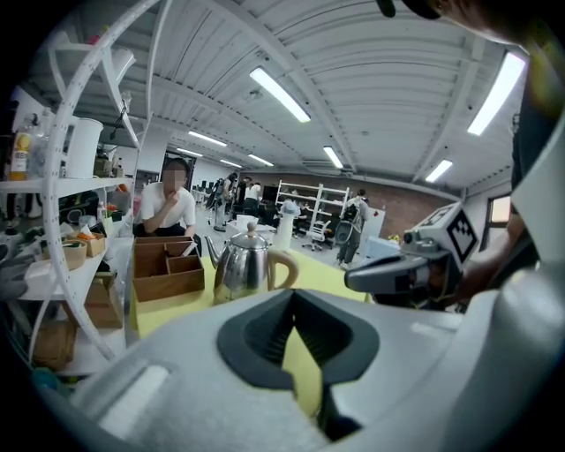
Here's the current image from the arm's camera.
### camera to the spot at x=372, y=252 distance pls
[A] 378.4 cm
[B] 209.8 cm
B

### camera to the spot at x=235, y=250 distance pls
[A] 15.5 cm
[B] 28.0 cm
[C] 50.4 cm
B

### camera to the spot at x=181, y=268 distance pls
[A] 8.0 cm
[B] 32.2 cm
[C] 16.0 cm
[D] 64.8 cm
B

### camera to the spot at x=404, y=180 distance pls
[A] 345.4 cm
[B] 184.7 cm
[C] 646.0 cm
A

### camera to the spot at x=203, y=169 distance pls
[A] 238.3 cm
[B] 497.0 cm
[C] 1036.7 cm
B

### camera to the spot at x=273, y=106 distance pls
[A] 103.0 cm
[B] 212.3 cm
B

